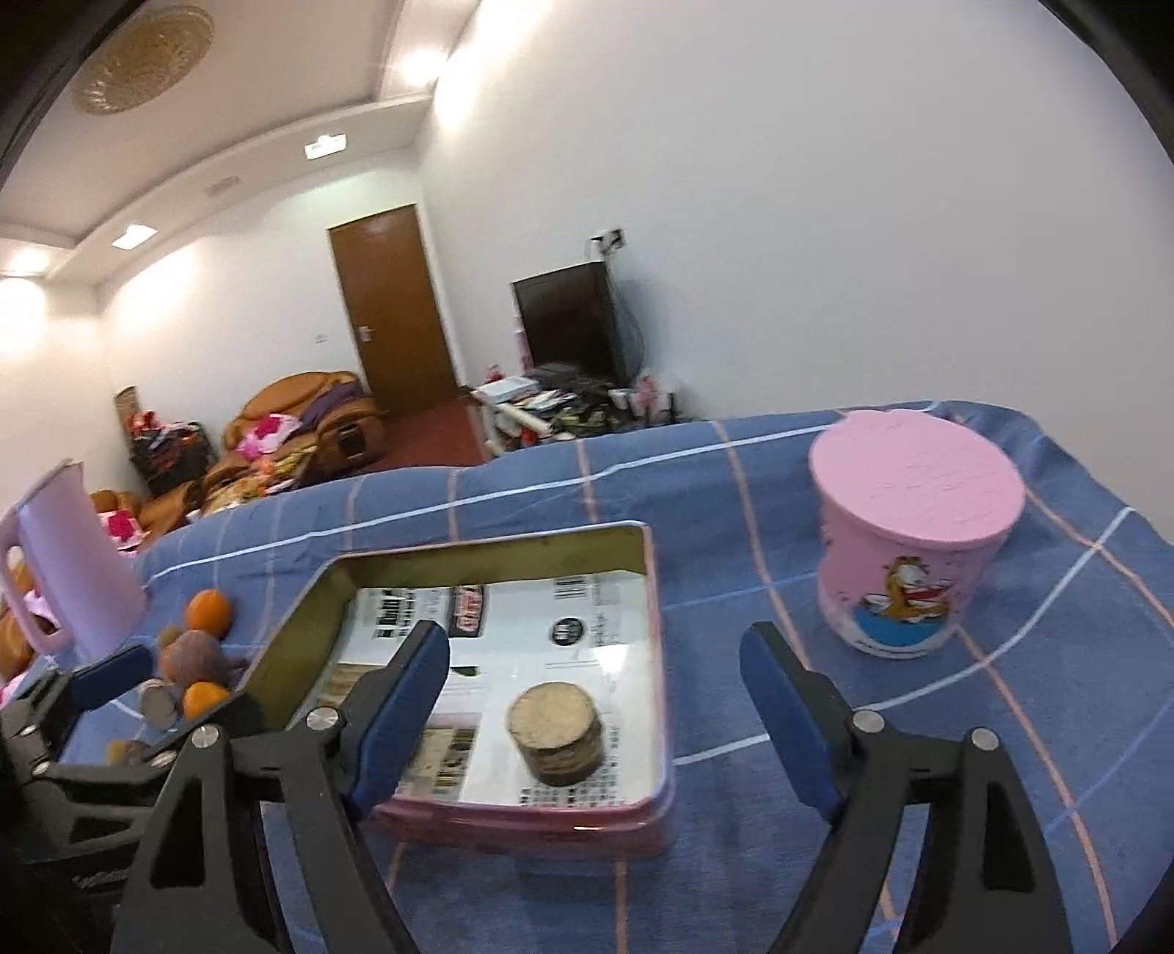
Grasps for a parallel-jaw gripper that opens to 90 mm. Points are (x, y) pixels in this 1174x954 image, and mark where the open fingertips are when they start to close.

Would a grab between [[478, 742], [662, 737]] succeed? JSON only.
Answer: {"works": false, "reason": "blocked"}

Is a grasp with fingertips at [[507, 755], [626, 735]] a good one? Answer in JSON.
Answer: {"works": true}

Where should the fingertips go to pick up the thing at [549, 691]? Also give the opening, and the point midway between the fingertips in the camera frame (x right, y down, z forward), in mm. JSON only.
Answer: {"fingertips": [[501, 744], [634, 743]], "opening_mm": 55, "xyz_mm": [-10, 96, 163]}

